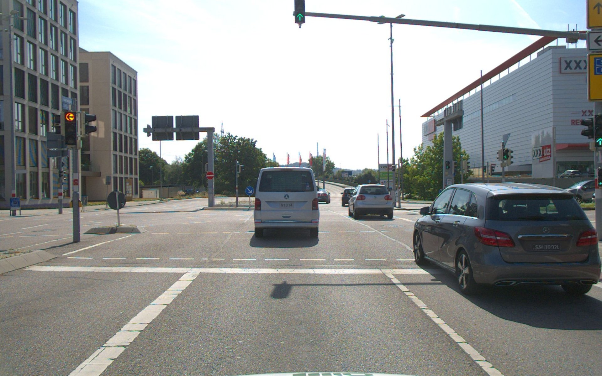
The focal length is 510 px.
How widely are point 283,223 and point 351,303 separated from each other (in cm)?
685

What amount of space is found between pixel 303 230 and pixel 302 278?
5.22 meters

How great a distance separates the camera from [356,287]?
25.0 feet

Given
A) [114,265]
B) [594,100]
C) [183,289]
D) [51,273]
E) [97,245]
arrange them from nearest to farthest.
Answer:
1. [183,289]
2. [51,273]
3. [114,265]
4. [97,245]
5. [594,100]

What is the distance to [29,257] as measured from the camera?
369 inches

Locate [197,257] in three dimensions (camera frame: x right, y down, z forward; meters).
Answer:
(-2.28, 1.44, 10.59)

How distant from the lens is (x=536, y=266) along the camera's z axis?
6.23 metres

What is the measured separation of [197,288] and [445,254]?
12.9 feet

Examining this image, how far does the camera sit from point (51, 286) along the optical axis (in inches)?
295

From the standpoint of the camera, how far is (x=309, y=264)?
9.81 m

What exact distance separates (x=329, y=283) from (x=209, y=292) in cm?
190

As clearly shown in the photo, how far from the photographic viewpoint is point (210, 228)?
1785 cm

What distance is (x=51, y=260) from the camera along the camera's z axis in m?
9.87

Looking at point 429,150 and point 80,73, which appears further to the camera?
point 80,73

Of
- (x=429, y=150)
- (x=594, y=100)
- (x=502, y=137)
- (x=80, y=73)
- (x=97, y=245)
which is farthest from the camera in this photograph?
(x=80, y=73)

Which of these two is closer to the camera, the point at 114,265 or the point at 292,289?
the point at 292,289

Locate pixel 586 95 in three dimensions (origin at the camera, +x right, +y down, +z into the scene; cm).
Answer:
(742, -226, 1341)

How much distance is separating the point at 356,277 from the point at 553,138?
139 feet

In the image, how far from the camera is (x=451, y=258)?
9415 mm

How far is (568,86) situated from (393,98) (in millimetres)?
27204

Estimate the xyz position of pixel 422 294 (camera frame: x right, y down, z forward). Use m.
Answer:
(1.68, 1.49, 7.25)

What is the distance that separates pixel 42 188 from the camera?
5917cm

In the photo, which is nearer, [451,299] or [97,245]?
[451,299]
